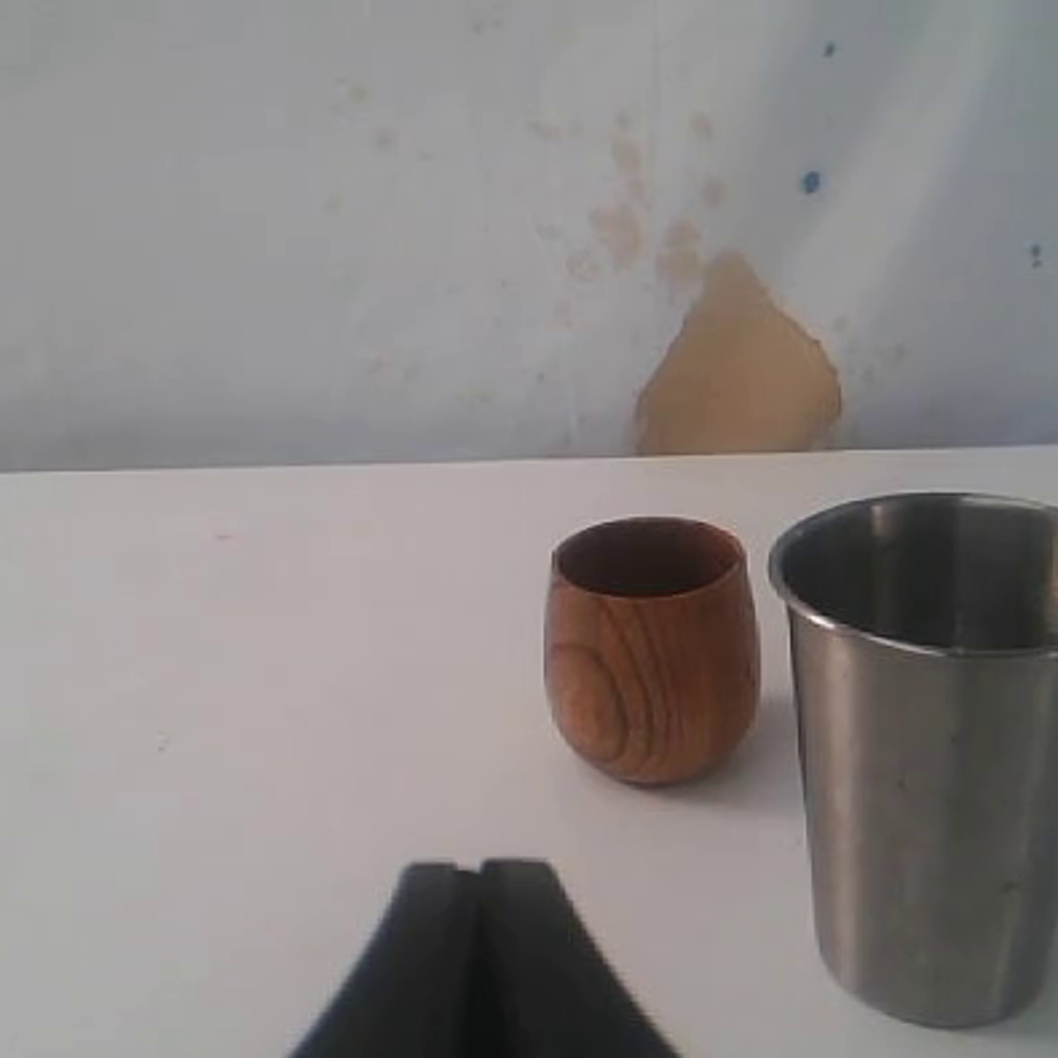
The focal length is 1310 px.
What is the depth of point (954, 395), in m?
0.71
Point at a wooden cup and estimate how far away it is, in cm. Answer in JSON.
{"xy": [652, 652], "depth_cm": 42.1}
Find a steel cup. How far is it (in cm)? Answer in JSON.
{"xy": [954, 753], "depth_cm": 30.4}
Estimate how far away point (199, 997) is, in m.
0.38
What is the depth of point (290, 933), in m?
0.41
